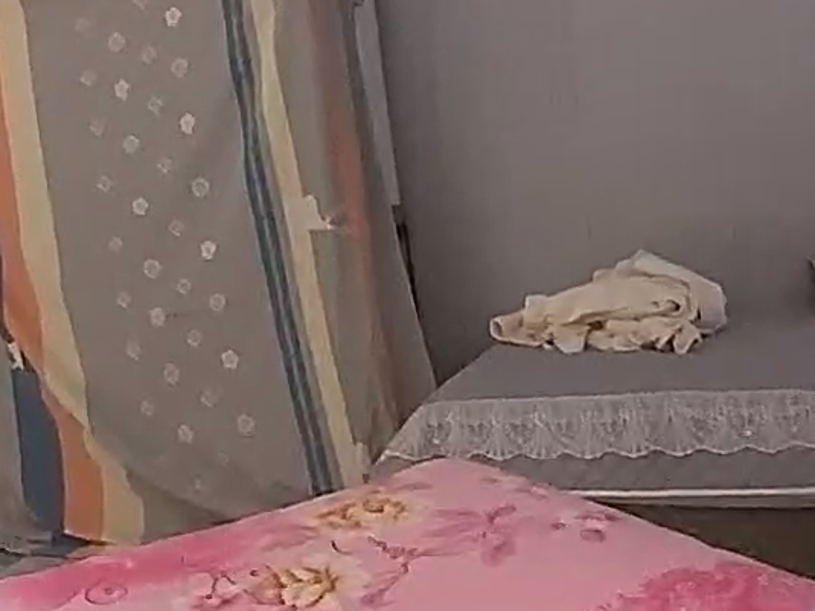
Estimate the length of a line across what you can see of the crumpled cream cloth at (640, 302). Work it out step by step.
Physical span ≈ 46.3 cm
Endpoints: (522, 304), (725, 301)
Span in pixels = sqrt((725 - 522)^2 + (304 - 301)^2) = 203 px
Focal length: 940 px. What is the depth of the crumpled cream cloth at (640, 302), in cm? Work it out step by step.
Distance from the camera = focal length * physical span / span in pixels = 940 * 46.3 / 203 = 214.4 cm
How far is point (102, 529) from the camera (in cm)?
251.0
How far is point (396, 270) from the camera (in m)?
2.296
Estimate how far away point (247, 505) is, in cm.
234.7
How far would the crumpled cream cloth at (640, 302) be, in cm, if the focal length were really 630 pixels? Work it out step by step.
Distance from the camera = focal length * physical span / span in pixels = 630 * 46.3 / 203 = 143.7 cm
